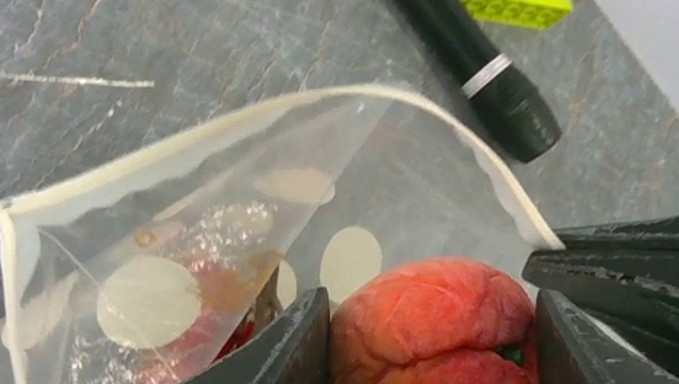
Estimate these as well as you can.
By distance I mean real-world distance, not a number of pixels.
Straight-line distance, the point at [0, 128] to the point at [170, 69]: 8.7 cm.
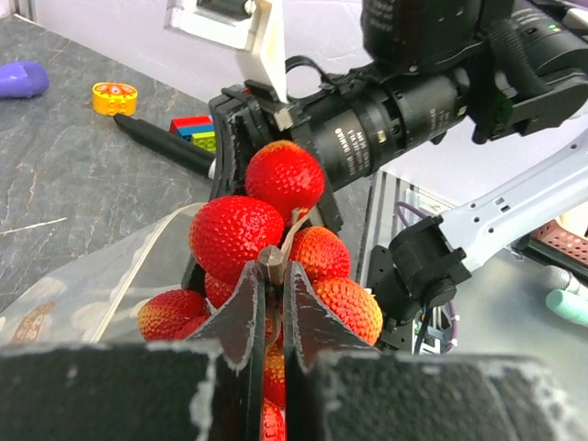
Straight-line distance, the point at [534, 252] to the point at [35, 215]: 80.0 cm.
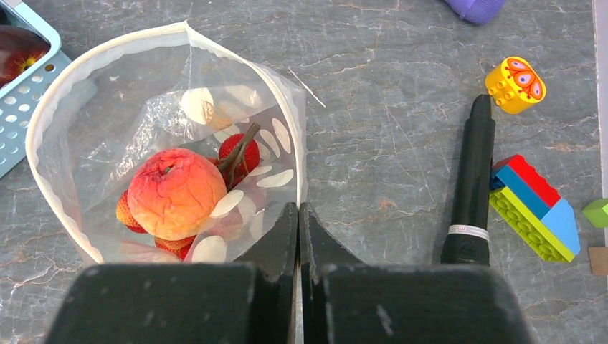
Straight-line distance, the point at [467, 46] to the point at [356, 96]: 17.0 cm.
